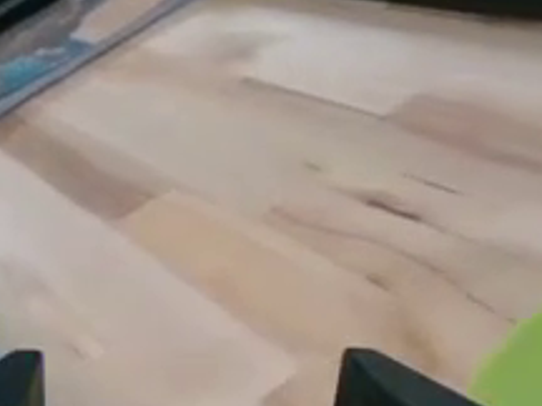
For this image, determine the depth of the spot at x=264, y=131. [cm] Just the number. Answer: 43
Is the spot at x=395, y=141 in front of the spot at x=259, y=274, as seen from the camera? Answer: No.
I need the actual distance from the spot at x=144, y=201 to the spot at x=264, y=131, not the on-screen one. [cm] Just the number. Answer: 7
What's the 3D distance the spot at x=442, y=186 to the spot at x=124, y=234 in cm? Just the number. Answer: 14
